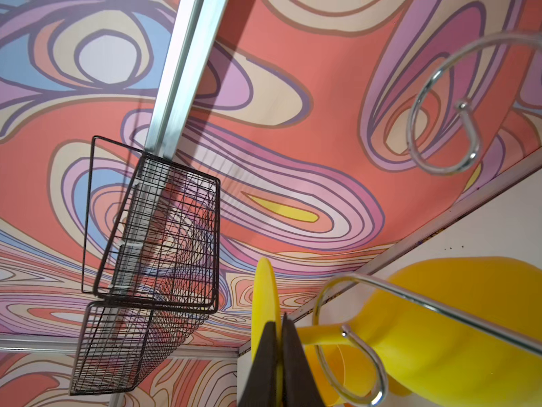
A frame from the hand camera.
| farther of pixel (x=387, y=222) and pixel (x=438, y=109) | Pixel (x=387, y=222) |
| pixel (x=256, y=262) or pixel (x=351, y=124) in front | Pixel (x=351, y=124) |
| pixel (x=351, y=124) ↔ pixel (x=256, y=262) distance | 33.7 cm |
